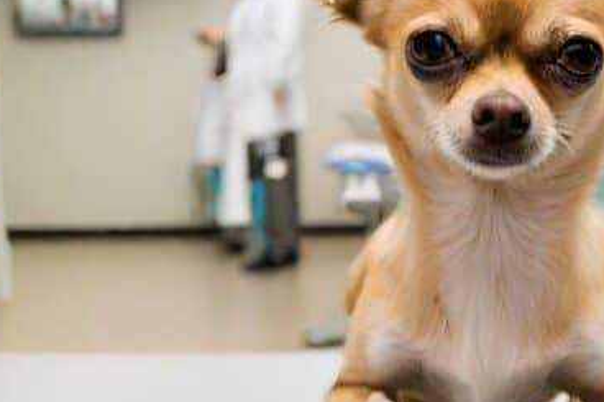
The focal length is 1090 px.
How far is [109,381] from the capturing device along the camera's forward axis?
2.93 feet

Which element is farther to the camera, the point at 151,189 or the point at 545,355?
the point at 151,189

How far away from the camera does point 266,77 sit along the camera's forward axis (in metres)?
4.37

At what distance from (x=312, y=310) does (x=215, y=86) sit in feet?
3.21

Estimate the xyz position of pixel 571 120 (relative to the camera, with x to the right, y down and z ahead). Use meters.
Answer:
(0.16, -0.05, 0.68)

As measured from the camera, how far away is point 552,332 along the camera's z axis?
71cm

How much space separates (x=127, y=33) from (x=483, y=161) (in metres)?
3.02

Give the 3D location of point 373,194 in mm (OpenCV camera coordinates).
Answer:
(203, -18, 3186)

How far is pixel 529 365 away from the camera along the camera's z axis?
705mm

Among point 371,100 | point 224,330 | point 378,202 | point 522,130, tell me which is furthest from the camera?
point 224,330

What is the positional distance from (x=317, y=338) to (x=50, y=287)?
3.34 feet

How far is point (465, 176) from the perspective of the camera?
705 mm

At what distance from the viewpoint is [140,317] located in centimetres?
378

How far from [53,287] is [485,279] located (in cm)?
260

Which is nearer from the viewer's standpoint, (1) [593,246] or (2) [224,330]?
(1) [593,246]

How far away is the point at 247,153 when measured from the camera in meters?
4.86

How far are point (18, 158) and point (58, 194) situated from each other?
191 mm

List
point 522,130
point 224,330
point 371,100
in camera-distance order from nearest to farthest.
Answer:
point 522,130 → point 371,100 → point 224,330

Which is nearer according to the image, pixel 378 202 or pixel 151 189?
pixel 378 202

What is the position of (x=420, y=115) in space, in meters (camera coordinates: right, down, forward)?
(0.07, -0.05, 0.70)

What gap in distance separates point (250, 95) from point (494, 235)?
12.8 feet

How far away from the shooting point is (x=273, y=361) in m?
0.97

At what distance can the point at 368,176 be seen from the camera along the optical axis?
10.5 ft
